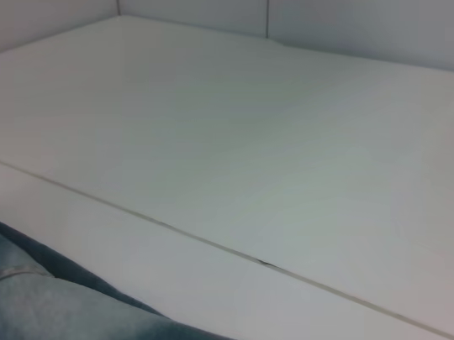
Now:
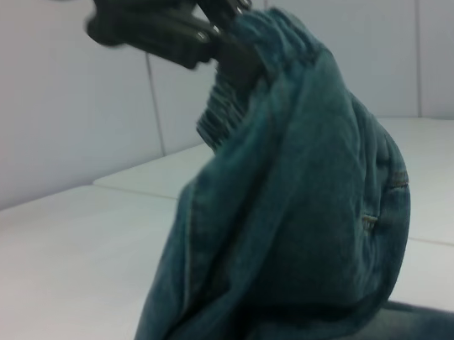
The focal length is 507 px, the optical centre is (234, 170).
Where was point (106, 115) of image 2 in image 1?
out of view
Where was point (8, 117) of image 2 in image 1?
out of view
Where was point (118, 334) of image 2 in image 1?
out of view
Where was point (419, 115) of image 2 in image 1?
[266, 36]
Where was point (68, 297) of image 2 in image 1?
out of view
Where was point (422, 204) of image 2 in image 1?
[232, 180]
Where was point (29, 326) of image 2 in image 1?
out of view
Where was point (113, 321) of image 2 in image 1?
out of view
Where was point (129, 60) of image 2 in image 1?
out of view
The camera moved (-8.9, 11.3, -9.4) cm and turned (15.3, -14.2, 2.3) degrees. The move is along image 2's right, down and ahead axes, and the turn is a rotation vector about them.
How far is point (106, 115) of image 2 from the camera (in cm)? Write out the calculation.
In image 1: out of view, so can't triangulate
Depth by eye: about 97.1 cm
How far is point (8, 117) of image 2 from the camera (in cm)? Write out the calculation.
In image 1: out of view, so can't triangulate
Depth by eye: about 84.7 cm
